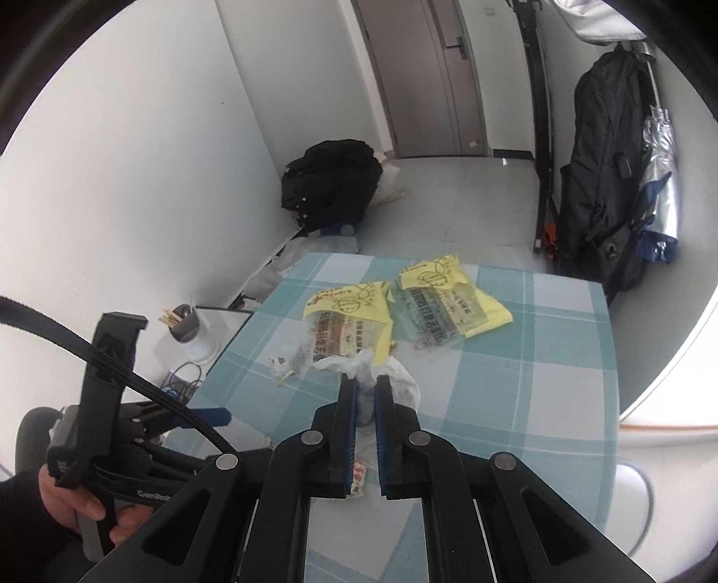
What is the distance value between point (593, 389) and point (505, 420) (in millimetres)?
93

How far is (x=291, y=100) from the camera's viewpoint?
3.715 ft

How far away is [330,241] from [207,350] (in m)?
0.652

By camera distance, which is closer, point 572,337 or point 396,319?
point 572,337

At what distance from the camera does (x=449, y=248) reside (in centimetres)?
109.2

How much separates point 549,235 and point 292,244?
1.070 metres

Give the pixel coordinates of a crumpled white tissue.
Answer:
[365,366]

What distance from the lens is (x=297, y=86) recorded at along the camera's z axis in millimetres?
1137

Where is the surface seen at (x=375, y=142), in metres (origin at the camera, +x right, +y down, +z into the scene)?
(0.083, -1.462, 2.071)

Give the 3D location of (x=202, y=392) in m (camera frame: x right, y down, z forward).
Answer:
(-0.204, 0.101, 0.293)

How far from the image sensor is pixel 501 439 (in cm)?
18.4

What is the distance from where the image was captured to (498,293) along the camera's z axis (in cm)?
28.7

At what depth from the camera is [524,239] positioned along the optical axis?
1.023m

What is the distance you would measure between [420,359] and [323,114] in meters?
1.744

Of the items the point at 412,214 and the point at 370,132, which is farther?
the point at 370,132

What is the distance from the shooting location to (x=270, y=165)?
3.654 feet

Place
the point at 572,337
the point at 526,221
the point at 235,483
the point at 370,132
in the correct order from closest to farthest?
the point at 235,483
the point at 572,337
the point at 526,221
the point at 370,132

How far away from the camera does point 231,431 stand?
0.813ft
